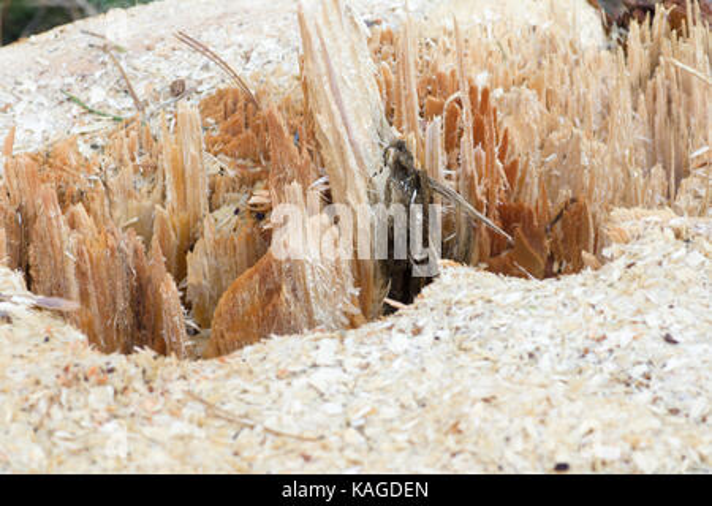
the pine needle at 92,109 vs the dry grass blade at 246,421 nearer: the dry grass blade
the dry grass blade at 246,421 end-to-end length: 5.4 centimetres
